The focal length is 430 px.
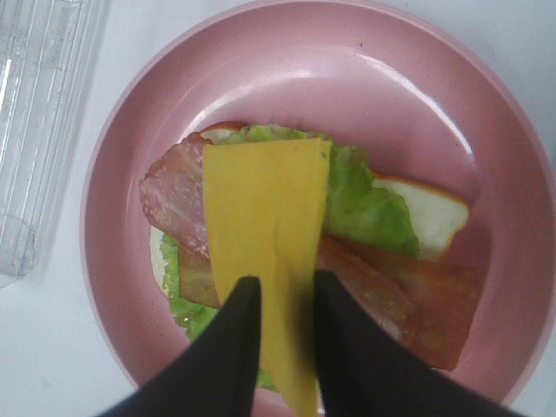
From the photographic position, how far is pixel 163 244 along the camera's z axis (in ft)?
0.671

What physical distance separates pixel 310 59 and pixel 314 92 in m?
0.015

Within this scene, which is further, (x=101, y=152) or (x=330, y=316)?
(x=101, y=152)

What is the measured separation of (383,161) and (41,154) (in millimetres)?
190

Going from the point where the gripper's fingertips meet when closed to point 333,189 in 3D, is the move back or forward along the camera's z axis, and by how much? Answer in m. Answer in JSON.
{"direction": "forward", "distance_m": 0.062}

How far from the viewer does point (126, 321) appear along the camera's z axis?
0.713ft

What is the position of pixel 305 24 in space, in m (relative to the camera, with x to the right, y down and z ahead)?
(0.012, -0.073, 0.188)

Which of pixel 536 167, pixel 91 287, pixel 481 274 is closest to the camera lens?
pixel 536 167

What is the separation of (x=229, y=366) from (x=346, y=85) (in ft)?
0.494

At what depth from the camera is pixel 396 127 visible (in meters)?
0.195

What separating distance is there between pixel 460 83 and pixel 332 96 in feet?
0.178

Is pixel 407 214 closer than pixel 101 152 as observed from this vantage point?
Yes

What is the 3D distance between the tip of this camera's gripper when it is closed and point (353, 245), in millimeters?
66

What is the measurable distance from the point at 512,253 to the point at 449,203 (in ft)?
0.107

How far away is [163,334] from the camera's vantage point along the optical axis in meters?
0.224

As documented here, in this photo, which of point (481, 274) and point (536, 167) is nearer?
point (536, 167)

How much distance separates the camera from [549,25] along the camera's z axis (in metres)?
0.183

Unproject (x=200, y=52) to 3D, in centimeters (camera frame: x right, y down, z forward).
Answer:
(-3.5, -6.4, 19.8)

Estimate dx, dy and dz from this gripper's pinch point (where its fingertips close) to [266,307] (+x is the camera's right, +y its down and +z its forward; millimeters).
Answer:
(-4, 2, 7)

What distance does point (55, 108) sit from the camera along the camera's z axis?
245 millimetres

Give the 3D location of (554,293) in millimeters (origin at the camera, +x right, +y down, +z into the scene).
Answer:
(101, 37, 160)

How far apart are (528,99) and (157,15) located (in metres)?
0.183

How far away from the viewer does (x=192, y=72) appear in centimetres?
20.4

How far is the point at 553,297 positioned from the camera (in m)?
0.160

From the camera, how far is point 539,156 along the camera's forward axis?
16.0 cm

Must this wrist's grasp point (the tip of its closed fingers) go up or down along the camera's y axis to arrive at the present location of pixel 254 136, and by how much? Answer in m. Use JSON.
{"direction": "up", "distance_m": 0.055}

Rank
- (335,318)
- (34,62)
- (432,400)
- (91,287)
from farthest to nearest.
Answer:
(34,62)
(91,287)
(335,318)
(432,400)
